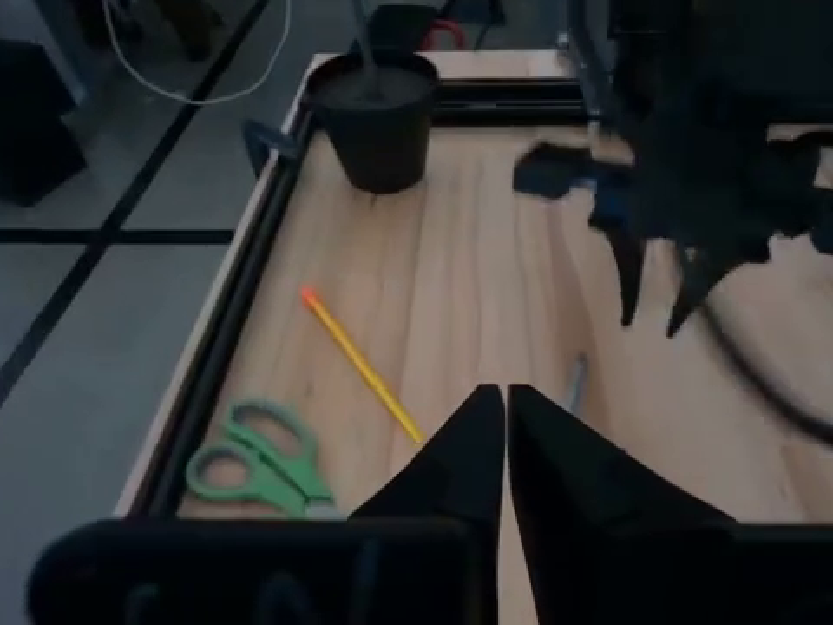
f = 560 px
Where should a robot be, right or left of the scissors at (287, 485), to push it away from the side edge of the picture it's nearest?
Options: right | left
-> left
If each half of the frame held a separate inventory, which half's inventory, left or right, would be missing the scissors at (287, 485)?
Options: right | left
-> right
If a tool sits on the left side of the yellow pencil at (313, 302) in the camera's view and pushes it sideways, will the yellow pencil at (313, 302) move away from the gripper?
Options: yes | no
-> no
